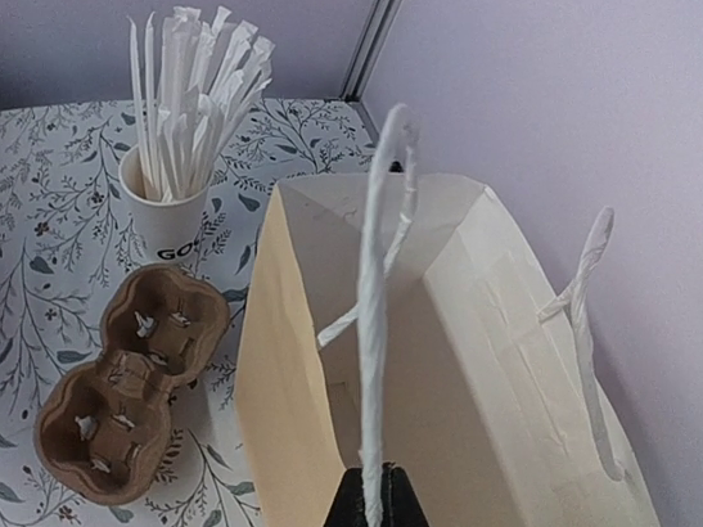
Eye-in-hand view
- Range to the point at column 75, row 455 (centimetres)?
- Maybe 28.3 cm.
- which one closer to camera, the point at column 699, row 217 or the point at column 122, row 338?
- The point at column 699, row 217, by the look of it.
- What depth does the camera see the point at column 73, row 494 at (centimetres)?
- The depth is 27.6 cm.
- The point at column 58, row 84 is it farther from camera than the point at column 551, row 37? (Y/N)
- Y
